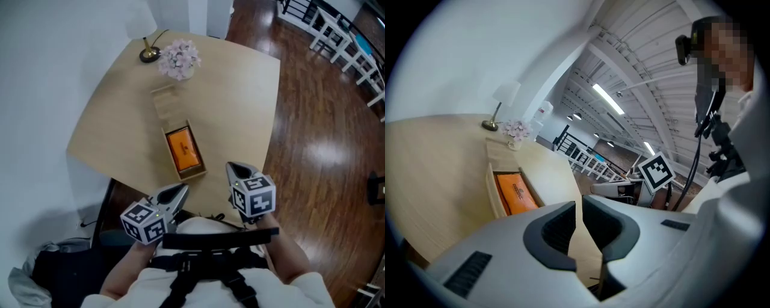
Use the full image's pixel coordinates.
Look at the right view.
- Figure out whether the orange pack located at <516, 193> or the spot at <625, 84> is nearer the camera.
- the orange pack located at <516, 193>
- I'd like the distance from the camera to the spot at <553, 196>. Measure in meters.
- 0.392 meters
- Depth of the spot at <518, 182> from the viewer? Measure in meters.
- 0.234 meters
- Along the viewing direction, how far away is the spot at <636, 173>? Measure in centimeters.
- 17.9 centimeters
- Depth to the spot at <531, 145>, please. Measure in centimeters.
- 74.8 centimeters
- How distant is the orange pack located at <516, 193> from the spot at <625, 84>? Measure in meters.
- 2.942 meters
